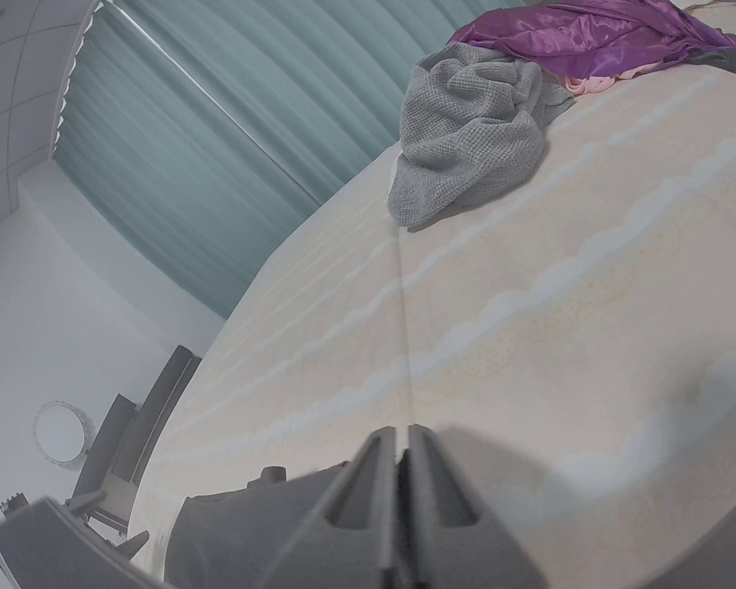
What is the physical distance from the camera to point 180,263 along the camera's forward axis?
1.991 m

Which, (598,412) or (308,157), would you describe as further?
(308,157)

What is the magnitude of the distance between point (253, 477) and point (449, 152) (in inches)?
11.60

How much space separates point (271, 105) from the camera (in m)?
1.193

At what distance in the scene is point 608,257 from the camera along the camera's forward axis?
0.271 ft

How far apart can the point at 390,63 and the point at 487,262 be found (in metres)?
1.425

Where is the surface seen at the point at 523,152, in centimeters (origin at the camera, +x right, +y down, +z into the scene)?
(10.9, -10.4, 15.0)

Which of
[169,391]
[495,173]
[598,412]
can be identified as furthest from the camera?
[169,391]

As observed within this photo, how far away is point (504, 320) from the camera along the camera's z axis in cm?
10.8

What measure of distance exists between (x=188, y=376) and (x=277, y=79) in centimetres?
222.3

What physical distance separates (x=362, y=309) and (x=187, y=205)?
2060mm

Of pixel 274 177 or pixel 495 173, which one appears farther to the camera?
pixel 274 177

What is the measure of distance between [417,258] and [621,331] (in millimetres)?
151

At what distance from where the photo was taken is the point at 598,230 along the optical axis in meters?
0.093

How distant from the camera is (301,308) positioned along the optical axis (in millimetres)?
338

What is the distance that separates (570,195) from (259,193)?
175.4 cm

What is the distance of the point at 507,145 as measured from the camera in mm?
151

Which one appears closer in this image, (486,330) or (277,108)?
(486,330)

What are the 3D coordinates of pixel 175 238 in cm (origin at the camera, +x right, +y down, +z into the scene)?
(-158.3, -44.9, 183.2)

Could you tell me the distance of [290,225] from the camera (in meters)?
1.674

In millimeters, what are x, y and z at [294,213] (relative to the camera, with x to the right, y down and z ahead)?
(-484, -521, 1615)

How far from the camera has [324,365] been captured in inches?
7.85

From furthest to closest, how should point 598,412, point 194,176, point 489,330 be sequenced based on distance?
1. point 194,176
2. point 489,330
3. point 598,412
